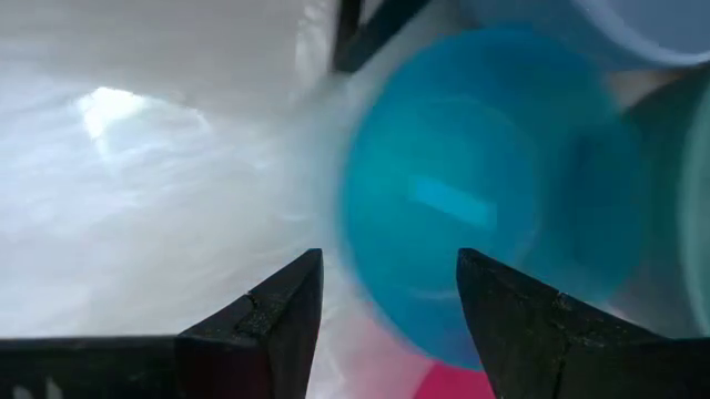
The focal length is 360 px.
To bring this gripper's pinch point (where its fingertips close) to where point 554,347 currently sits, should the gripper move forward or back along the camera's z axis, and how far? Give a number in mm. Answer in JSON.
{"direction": "back", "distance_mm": 48}

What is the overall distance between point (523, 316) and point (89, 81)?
0.16 metres

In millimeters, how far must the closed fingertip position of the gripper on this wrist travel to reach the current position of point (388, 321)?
84

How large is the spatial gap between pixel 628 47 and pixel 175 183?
0.17 meters

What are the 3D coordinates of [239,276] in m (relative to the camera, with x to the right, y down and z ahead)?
(-0.051, 0.031, 0.153)

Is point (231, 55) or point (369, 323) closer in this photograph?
point (231, 55)

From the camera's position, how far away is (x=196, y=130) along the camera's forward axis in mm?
144

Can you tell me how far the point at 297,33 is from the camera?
0.518 feet

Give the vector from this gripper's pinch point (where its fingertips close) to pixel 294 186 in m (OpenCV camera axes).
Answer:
(-0.039, -0.027, 0.051)

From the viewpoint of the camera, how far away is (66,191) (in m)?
0.13

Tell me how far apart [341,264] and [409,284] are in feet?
0.13

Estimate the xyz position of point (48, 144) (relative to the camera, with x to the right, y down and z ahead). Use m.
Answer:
(-0.109, -0.021, 0.125)

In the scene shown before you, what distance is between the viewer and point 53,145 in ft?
0.41

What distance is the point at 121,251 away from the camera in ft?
0.45

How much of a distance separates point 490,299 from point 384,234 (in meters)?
0.10

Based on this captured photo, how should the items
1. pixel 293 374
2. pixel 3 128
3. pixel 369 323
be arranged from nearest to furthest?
pixel 293 374
pixel 3 128
pixel 369 323

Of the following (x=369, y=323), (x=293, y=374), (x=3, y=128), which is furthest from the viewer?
(x=369, y=323)

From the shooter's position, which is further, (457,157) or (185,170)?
(457,157)

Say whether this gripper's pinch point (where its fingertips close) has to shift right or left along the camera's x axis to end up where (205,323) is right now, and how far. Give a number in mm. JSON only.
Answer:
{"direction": "left", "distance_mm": 37}

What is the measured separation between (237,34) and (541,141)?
0.532ft

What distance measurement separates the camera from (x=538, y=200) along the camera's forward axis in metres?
0.21

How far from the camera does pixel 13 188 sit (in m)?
0.12

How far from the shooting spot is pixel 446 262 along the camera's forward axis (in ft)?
0.63

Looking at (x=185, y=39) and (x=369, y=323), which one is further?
(x=369, y=323)

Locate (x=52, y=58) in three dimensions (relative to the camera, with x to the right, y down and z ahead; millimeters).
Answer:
(-107, -51, 125)

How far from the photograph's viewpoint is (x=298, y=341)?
7.6 cm
